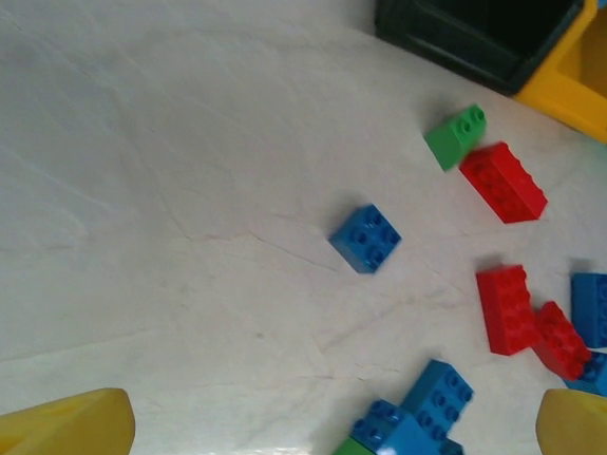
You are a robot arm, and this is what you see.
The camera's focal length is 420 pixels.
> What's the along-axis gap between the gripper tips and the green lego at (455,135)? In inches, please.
The green lego at (455,135) is 8.5 inches ahead.
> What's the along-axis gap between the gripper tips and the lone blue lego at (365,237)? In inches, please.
The lone blue lego at (365,237) is 6.4 inches ahead.
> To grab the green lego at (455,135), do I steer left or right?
Confirmed: right.
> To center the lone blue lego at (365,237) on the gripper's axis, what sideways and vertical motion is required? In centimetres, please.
The alignment correction needed for the lone blue lego at (365,237) in the tool frame is 2.0 centimetres to the right and 2.8 centimetres down.
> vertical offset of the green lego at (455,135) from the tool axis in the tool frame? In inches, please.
The up/down offset of the green lego at (455,135) from the tool axis, in the gripper's own frame, is 0.9 inches up.
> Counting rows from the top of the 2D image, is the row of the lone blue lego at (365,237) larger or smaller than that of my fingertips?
The row number is smaller for the lone blue lego at (365,237).
